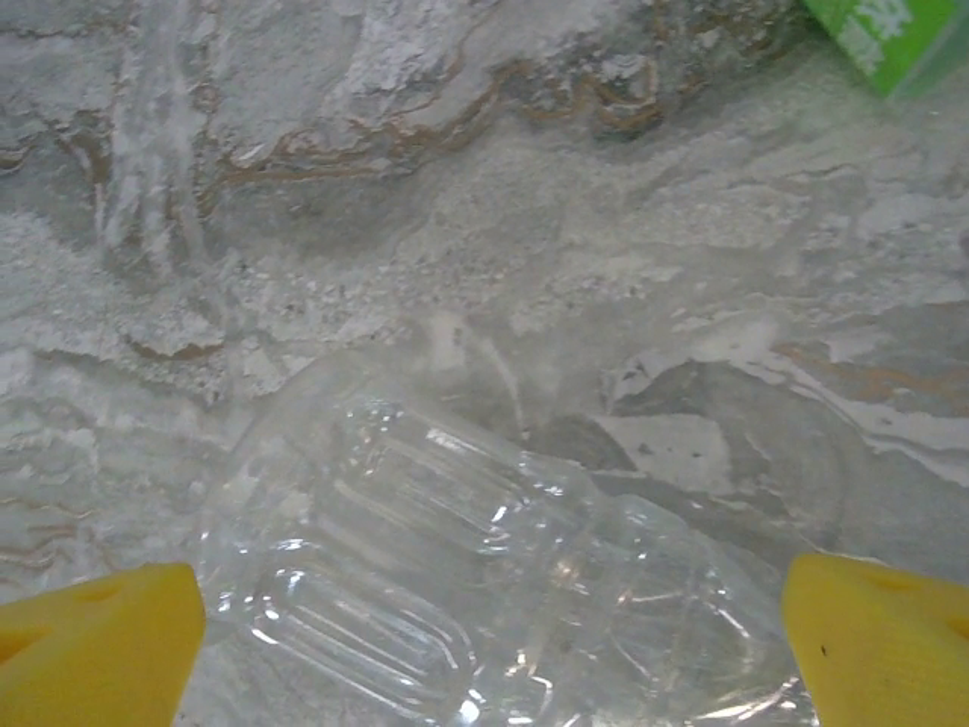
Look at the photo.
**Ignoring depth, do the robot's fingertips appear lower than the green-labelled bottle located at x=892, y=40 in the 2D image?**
Yes.

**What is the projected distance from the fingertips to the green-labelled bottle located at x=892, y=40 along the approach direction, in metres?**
The green-labelled bottle located at x=892, y=40 is 0.070 m ahead.

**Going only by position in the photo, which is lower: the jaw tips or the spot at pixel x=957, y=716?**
The spot at pixel x=957, y=716 is lower in the photo.

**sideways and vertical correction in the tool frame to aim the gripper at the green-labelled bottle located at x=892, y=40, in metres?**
Go 0.084 m right and 0.081 m up.

